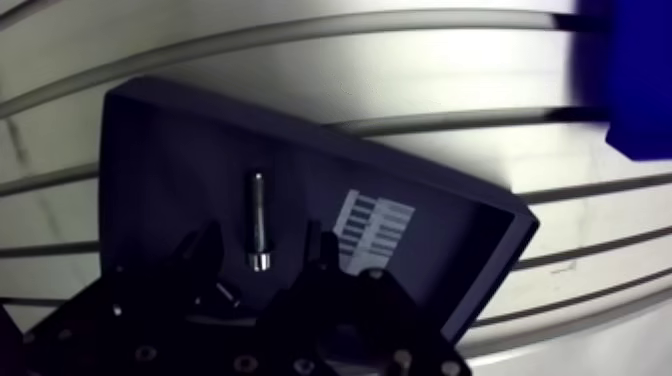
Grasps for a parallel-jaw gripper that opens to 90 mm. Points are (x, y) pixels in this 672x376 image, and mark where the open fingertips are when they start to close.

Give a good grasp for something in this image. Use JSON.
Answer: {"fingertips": [[224, 214], [295, 215]]}

